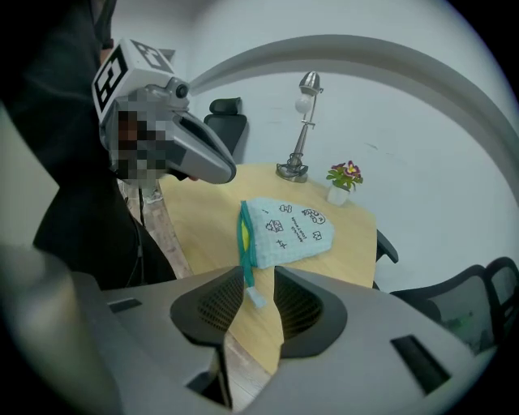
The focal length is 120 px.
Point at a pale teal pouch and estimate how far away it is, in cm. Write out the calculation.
Position in the image: (288, 232)
Edge pixels: (241, 201), (292, 262)
Size in the image = √((292 - 241)² + (262 - 201)²) = 80 px
Actual size ≈ 14.8 cm
Distance = focal length × actual size / size in the image = 120 × 14.8 / 80 = 22.2 cm
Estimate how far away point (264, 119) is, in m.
0.815
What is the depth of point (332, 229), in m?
0.218
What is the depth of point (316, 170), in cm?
71.1
